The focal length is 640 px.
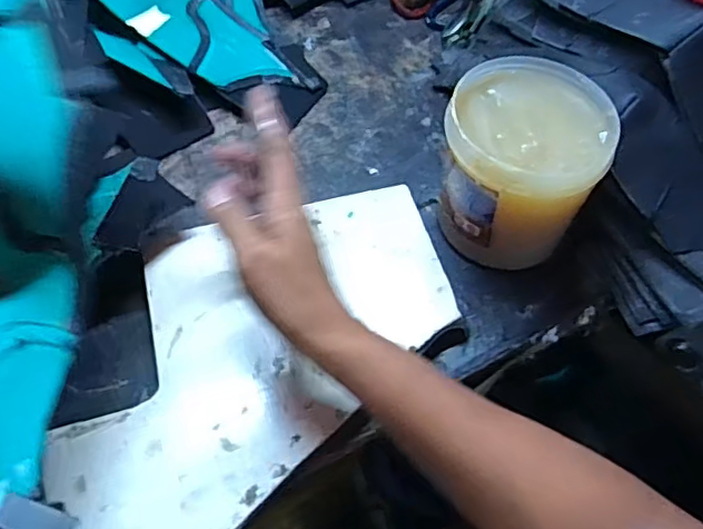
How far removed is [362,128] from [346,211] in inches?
4.71

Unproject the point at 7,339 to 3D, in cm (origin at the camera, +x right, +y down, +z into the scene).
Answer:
(-17.7, 3.7, 34.1)

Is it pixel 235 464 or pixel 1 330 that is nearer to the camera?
pixel 1 330

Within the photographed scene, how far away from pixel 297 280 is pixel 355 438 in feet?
0.519

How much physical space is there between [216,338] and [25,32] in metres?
0.232

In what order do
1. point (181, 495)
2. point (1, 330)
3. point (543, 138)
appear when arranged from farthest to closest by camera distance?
point (543, 138) → point (181, 495) → point (1, 330)

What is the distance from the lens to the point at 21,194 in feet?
1.072

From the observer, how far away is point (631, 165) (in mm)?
487

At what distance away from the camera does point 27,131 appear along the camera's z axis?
31.9 centimetres

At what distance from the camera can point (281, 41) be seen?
659mm

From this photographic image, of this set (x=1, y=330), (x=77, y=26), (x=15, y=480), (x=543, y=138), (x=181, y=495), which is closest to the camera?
(x=15, y=480)

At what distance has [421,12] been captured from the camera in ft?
2.263

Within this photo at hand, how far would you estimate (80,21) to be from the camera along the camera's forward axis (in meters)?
0.516

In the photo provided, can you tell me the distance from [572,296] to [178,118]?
15.07 inches

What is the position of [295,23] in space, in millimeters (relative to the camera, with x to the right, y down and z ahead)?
(-61, -264, 684)

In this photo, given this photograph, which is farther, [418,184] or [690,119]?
[418,184]

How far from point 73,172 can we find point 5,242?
50 mm

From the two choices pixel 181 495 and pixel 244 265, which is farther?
pixel 181 495

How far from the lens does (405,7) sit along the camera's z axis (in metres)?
0.688

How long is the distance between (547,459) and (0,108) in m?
0.333

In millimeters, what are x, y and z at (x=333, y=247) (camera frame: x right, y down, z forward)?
(-14, -14, 505)

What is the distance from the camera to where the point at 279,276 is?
360 mm

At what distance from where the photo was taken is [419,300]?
0.488 m
